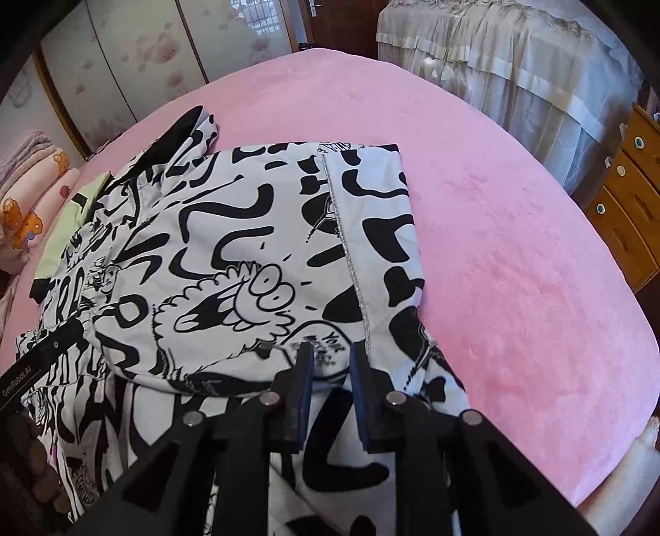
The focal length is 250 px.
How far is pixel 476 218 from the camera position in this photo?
18.1 cm

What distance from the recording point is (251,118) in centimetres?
36.4

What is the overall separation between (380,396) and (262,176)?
0.778ft

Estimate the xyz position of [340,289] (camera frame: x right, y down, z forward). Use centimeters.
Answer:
(0.6, 0.3, 15.5)

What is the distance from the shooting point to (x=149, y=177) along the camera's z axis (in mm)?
285

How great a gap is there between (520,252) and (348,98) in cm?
36.2

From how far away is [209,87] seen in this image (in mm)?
773

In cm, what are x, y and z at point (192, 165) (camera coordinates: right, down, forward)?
(-19.4, -16.5, 28.4)

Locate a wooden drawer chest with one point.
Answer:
(631, 198)

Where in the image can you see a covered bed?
[516,62]

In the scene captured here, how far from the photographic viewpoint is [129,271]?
0.692 feet

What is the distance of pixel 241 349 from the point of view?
15.0 cm

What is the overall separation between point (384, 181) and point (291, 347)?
15.5 cm

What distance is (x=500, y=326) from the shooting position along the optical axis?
0.446ft

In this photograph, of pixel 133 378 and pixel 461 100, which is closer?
pixel 133 378

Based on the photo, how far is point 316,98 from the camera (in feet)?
1.187

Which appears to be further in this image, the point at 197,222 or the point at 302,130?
the point at 302,130

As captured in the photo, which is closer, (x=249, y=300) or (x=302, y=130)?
(x=249, y=300)

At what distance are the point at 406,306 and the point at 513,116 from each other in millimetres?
919
